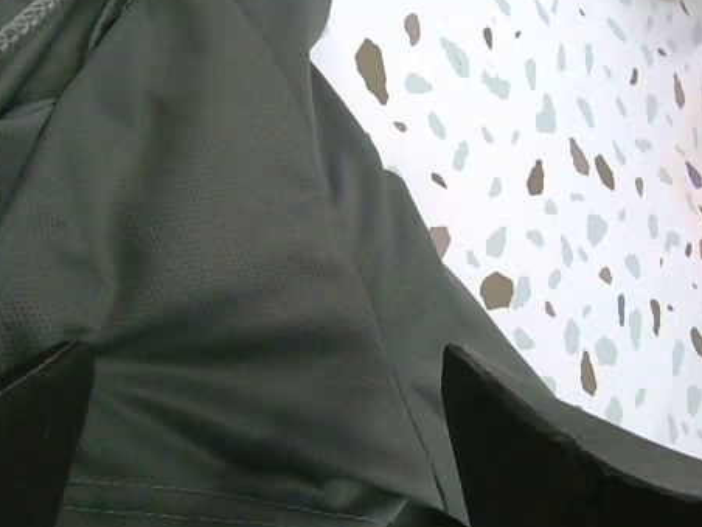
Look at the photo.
What is the remaining forward travel for the fingers to reach the cloth @ (x=126, y=170)?
Looks like 38 mm.
Sideways distance, fingertips to the cloth @ (x=126, y=170)?
35 mm left to line up with the cloth @ (x=126, y=170).
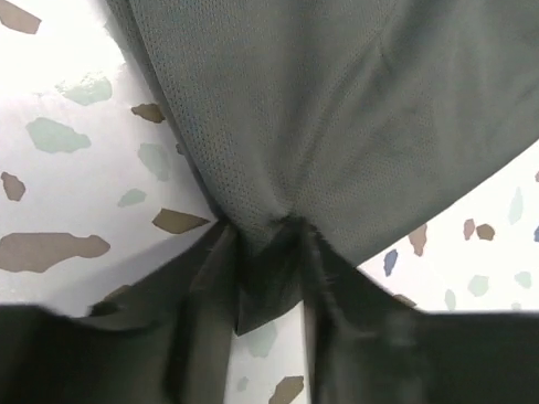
What is the remaining forward travel for the fingers to reach the grey cloth @ (x=356, y=49)?
Looks like 59 mm.
Sideways distance, fingertips to the grey cloth @ (x=356, y=49)?
33 mm right to line up with the grey cloth @ (x=356, y=49).
